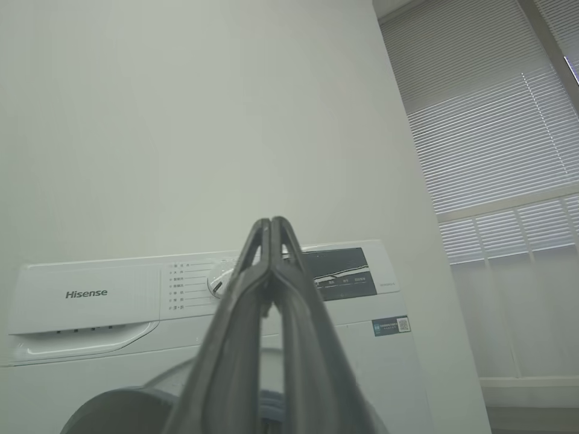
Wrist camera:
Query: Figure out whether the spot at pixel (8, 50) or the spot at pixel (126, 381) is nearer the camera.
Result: the spot at pixel (126, 381)
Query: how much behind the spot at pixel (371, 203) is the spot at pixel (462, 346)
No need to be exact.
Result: 16 cm
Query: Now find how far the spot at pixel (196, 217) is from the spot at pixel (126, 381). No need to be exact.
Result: 52 cm
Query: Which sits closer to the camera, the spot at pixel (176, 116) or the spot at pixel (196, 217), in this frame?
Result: the spot at pixel (196, 217)
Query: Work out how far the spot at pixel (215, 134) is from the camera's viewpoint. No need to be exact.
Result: 114 cm
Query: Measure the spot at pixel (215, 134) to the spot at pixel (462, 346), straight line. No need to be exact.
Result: 126 cm
